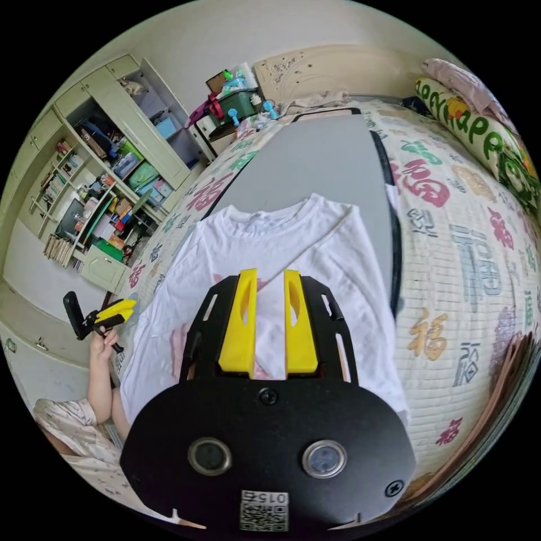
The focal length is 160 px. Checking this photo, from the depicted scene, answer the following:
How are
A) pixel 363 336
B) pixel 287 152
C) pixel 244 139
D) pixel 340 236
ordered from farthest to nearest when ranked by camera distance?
pixel 244 139 → pixel 287 152 → pixel 340 236 → pixel 363 336

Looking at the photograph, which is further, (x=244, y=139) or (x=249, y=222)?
(x=244, y=139)

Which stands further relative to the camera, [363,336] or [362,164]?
[362,164]

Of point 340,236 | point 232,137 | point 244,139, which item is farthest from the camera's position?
point 232,137

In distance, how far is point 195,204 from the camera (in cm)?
66.1

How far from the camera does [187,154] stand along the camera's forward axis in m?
2.222

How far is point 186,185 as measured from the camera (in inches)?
91.52

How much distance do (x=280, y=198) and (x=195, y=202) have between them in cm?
49.0

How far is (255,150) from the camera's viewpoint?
0.705m

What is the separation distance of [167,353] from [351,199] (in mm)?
581

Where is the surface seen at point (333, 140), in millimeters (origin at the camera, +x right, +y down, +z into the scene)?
(248, -544, 476)

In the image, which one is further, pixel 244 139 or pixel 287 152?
pixel 244 139

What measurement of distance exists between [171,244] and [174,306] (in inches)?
12.38

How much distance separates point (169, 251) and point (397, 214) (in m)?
0.716

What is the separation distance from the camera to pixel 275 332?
0.259 m

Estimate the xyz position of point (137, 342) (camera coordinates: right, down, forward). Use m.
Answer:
(-0.451, 0.220, 0.406)

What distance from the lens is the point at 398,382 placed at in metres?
0.162

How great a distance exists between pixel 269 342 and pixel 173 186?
2994 millimetres

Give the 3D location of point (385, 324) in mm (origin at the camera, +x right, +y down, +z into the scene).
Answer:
(173, 72, 202)

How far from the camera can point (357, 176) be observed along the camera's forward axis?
34.2 cm

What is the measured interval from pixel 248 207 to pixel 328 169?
0.264 metres

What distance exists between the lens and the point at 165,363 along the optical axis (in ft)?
1.058

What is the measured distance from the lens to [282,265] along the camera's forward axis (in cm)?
31.0
